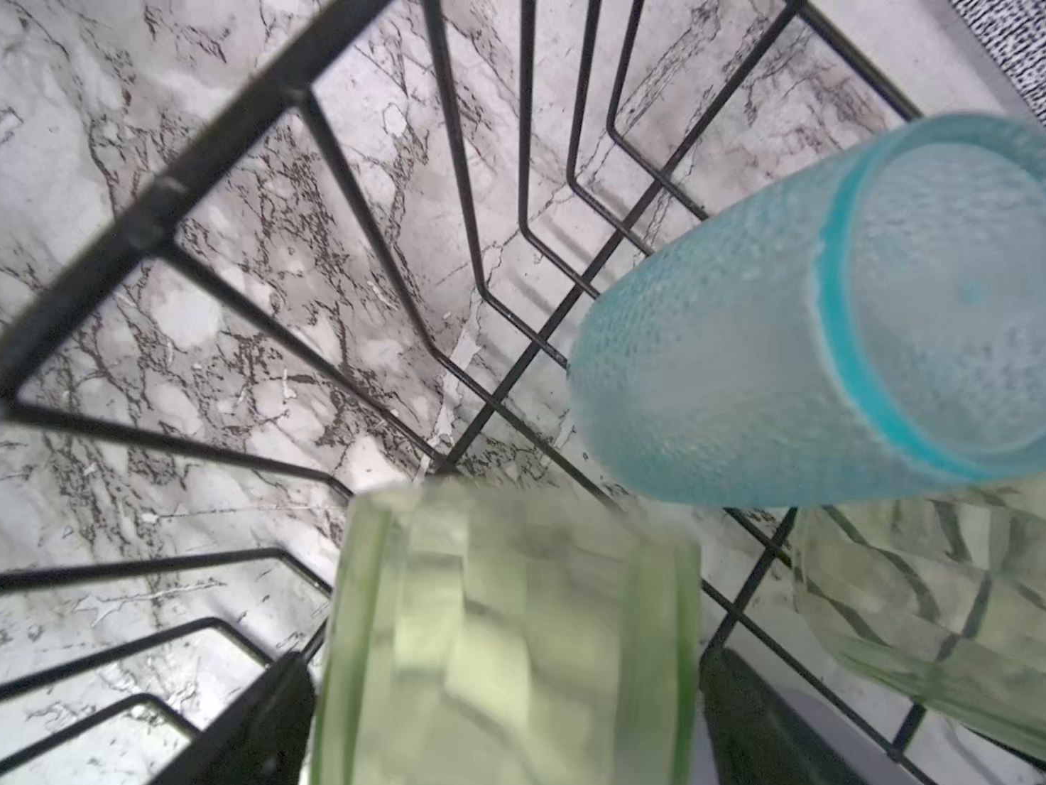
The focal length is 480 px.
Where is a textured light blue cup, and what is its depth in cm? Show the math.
Position in the image: (874, 335)
Edge pixels: (819, 163), (880, 497)
Apparent size = sqrt((880 - 819)^2 + (497 - 163)^2) = 340 px
Real size: about 5.4 cm
Distance from the camera = focal length * real size / apparent size = 480 * 5.4 / 340 = 7.6 cm
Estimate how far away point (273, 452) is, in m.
0.170
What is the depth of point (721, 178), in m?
0.205
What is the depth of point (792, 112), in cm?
21.3
